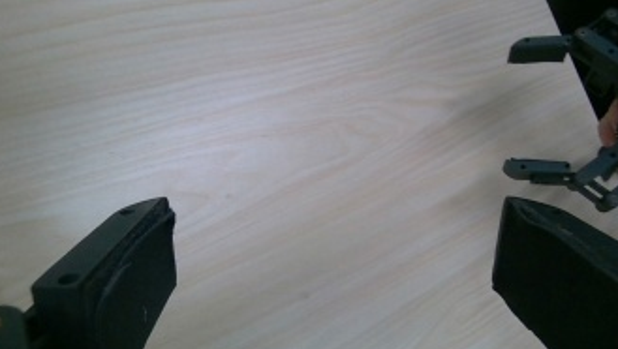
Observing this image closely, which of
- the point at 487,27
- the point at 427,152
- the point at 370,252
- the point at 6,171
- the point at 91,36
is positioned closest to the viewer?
the point at 6,171

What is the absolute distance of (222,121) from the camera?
0.280 m

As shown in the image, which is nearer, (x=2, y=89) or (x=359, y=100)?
(x=2, y=89)

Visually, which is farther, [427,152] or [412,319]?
[427,152]

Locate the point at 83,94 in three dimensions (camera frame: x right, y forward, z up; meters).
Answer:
(-0.139, 0.247, 0.049)

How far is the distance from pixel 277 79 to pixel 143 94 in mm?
95

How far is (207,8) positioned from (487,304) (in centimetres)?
32.4

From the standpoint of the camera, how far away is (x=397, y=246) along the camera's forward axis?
318 millimetres

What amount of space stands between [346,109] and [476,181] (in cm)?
13.8

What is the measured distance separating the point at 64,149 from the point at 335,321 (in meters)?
0.208

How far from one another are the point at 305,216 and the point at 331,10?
17.0cm

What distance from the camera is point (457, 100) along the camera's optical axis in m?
0.375

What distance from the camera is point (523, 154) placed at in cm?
39.8

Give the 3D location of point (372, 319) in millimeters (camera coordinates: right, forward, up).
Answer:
(47, 297, -107)

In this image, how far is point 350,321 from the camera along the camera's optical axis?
0.290 meters

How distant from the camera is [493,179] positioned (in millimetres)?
375

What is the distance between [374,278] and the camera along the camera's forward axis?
30.5 cm

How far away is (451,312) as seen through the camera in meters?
0.327

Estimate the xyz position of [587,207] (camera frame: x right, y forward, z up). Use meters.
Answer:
(0.282, 0.420, -0.034)

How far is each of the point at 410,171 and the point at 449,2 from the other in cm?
17.6

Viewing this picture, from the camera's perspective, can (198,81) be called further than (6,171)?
Yes

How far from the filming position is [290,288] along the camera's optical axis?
0.276 m

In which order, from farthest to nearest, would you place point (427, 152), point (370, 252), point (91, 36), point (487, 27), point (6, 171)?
1. point (487, 27)
2. point (427, 152)
3. point (370, 252)
4. point (91, 36)
5. point (6, 171)
